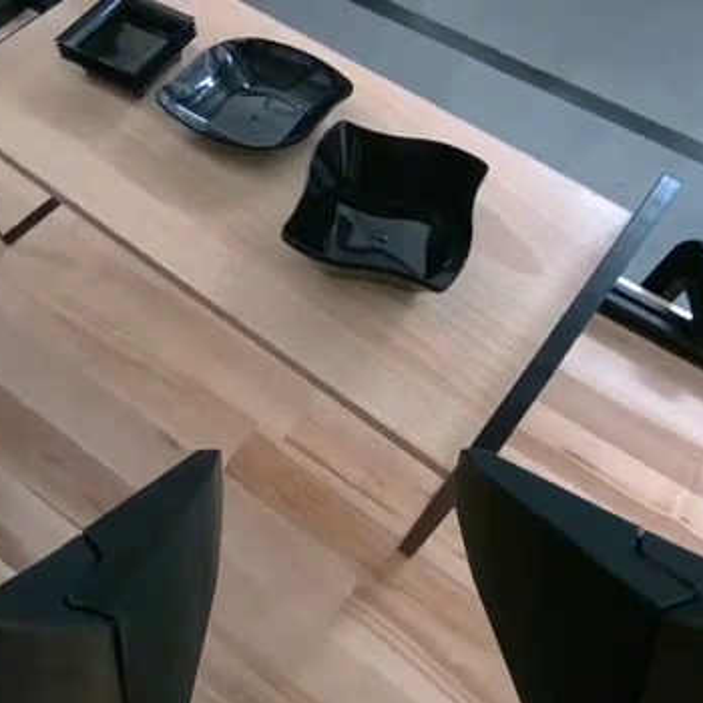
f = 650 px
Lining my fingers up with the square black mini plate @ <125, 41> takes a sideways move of 4.4 inches to the left.
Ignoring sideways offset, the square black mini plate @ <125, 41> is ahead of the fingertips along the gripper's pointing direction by 13.9 inches.
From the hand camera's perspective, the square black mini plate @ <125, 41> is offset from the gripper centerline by 4.0 inches up.
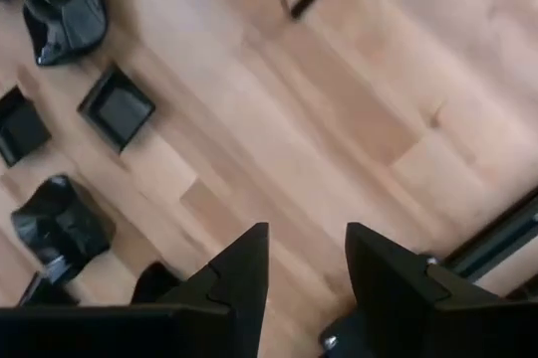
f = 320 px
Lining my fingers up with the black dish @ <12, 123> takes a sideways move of 11.4 inches to the left.
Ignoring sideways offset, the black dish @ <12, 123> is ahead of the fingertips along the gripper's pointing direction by 9.3 inches.
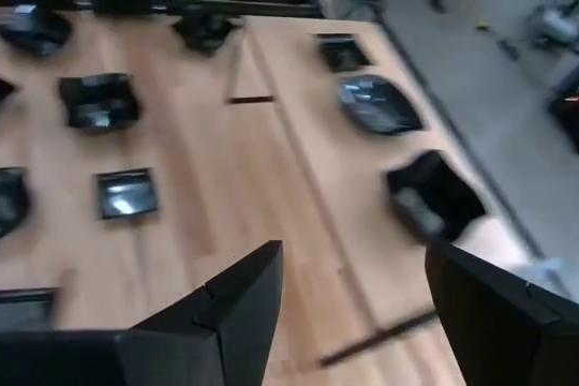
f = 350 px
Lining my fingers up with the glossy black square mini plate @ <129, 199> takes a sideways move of 9.6 inches to the left.
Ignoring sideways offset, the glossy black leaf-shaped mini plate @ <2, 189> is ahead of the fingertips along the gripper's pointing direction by 9.3 inches.
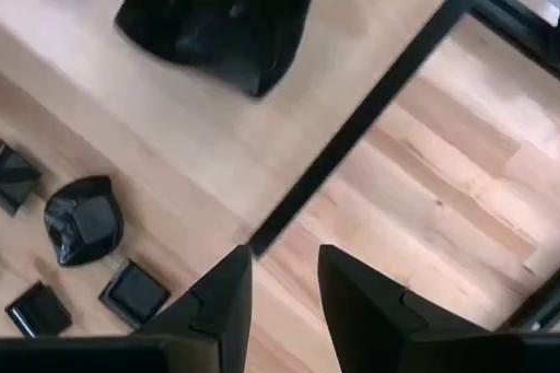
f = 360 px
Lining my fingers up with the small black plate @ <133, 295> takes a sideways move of 5.6 inches to the left.
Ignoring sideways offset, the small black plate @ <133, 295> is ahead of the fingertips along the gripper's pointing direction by 8.7 inches.
